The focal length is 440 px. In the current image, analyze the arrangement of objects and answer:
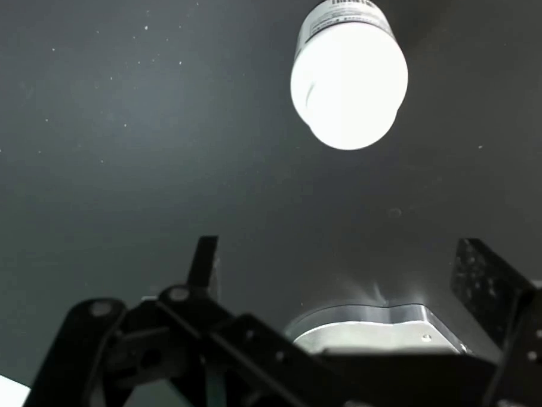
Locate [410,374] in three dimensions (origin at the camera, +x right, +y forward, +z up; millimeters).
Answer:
(28, 91, -35)

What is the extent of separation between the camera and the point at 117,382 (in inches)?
4.15

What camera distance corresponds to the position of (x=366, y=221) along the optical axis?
1.175ft

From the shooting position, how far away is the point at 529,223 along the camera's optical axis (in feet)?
1.126

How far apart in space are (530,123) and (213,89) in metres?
0.214

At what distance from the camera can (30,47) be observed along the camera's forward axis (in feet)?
0.975

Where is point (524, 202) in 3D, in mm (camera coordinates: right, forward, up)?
(188, 332, 1)

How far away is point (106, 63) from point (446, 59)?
0.225 m

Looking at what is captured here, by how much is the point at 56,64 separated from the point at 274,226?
0.672 feet

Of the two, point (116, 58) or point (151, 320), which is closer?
point (151, 320)

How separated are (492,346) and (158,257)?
1.072 ft

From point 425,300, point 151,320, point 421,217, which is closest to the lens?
point 151,320

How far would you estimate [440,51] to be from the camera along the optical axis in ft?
0.903

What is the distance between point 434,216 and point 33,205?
0.340 m

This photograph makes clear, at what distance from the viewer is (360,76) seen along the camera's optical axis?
0.190 m

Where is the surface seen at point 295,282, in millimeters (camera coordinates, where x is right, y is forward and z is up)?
(22, 407, -73)

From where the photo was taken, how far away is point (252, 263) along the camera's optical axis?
39.9cm

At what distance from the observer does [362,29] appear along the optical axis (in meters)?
0.194

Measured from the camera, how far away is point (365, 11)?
23.1 centimetres

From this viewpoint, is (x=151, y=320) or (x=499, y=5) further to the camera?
(x=499, y=5)

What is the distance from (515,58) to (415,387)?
10.06 inches

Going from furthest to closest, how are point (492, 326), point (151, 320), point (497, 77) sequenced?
1. point (497, 77)
2. point (492, 326)
3. point (151, 320)

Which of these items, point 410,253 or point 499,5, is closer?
point 499,5
